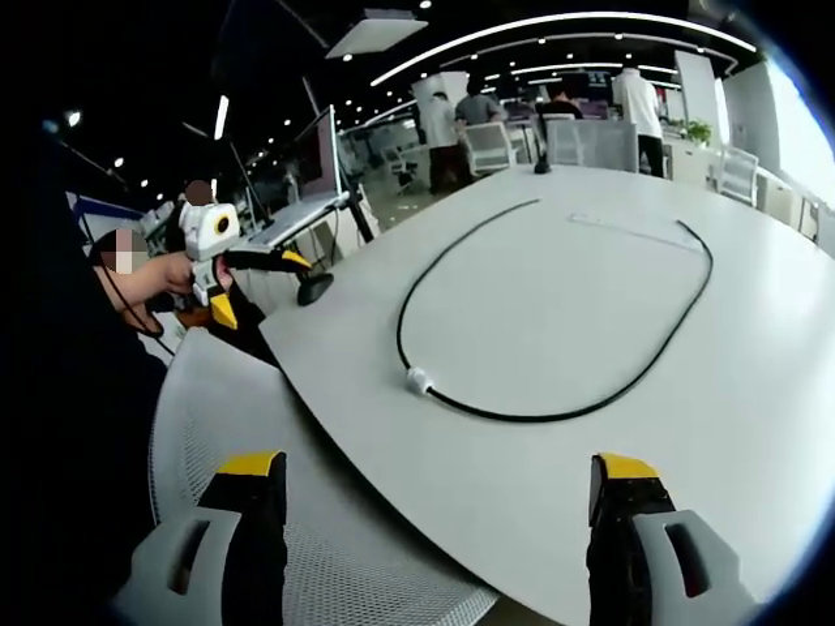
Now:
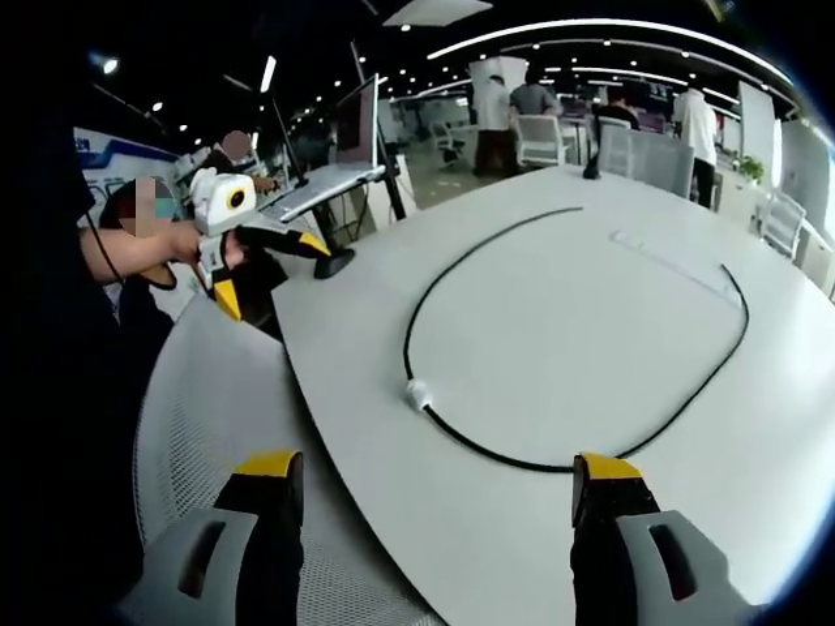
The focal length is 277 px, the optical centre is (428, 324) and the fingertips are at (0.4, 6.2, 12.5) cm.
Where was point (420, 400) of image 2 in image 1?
[422, 384]
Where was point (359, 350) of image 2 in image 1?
[354, 354]
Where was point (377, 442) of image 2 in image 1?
[387, 430]
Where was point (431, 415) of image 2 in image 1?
[435, 395]
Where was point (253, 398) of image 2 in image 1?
[259, 413]
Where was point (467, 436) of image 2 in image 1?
[473, 405]
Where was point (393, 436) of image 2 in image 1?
[400, 421]
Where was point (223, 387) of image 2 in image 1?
[229, 405]
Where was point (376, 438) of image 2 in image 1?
[385, 427]
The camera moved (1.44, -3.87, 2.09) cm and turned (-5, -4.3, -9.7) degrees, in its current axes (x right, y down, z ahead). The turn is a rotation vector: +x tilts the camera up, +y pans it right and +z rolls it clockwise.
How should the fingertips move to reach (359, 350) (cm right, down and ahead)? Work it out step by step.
Same point in image 1: (354, 354)
Lens distortion: small
Without the rotation = (354, 354) rotated by (5, 4.3, 9.7) degrees = (374, 319)
Parallax in y = 319 - 350 = -31 px
Pixels from centre = 319 - 324 = -5 px
Depth = (focal length * move down - pixels from centre * move ahead) / parallax = (277 * (-3.87) - (-5) * 2.09) / (-31) = (-1071.99 - (-10.45)) / (-31) = -1061.54 / (-31) = 34.2 cm
Right of the camera ≈ -8.8 cm
Down from the camera ≈ 3.3 cm
From the fingertips = (right, down, depth) - fingertips = (-8.8, 3.3, 34.2) - (0.4, 6.2, 12.5) = (-9.2, -2.9, 21.7) cm
Between the fingers? no
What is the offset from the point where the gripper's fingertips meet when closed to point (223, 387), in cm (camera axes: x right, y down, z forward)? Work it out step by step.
Same point in image 1: (229, 405)
Lens distortion: too large to triangulate
Depth by eye ≈ 24.4 cm
Right of the camera ≈ -23.2 cm
Down from the camera ≈ 7.2 cm
From the fingertips = (right, down, depth) - fingertips = (-23.2, 7.2, 24.4) - (0.4, 6.2, 12.5) = (-23.6, 1.0, 11.9) cm
Between the fingers? no
